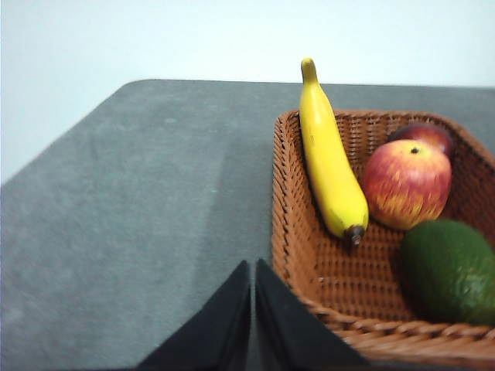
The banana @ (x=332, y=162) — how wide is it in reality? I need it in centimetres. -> 3.9 cm wide.
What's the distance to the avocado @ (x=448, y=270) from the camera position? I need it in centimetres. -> That's 21.1 cm.
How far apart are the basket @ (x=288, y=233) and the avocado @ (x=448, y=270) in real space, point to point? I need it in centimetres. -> Somewhere around 9.8 cm.
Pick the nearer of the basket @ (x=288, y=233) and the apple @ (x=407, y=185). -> The basket is in front.
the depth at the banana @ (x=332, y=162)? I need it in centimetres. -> 32.0 cm.
